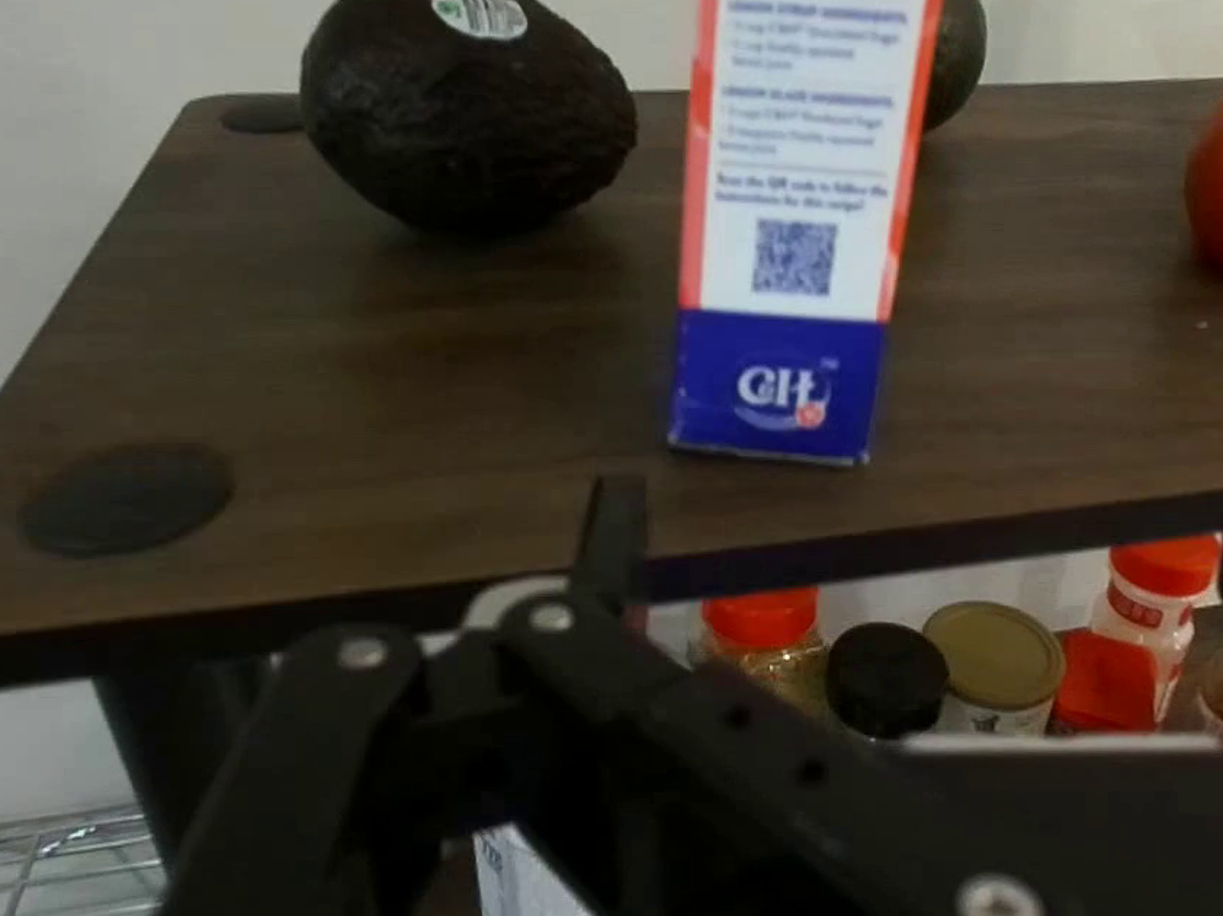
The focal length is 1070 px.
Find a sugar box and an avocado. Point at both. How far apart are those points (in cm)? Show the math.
Sugar box: pixel (789, 218), depth ~ 18.6 cm
Avocado: pixel (462, 112), depth ~ 25.7 cm
Offset across the image ~ 8.5 cm
Depth offset = 25.7 - 18.6 = 7.1 cm
Total distance = sqrt(offset across the image**2 + depth offset**2) = sqrt(8.5**2 + 7.1**2) = 11.1 cm
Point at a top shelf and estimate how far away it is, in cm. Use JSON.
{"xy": [417, 385], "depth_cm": 22.2}
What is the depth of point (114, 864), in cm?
67.4
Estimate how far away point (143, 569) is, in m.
0.169
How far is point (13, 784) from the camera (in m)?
0.661
